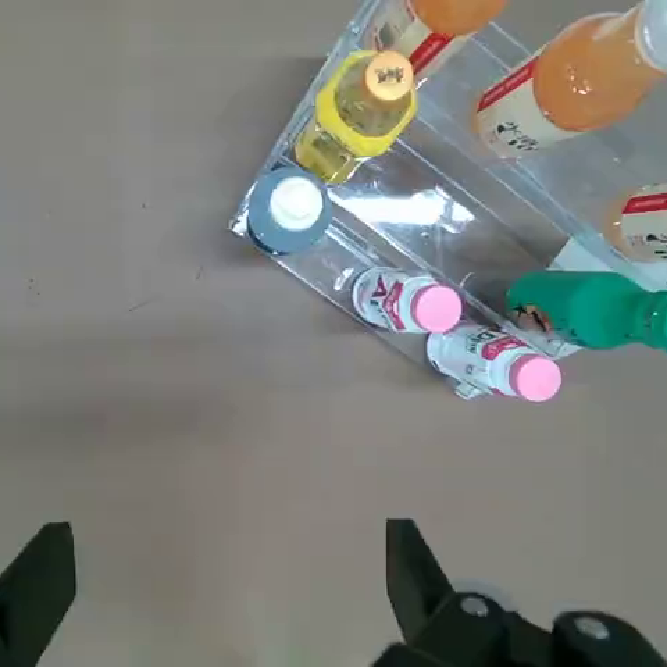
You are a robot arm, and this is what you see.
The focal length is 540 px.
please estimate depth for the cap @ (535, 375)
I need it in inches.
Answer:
~18 in
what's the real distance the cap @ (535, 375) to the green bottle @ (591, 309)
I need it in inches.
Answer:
~3 in
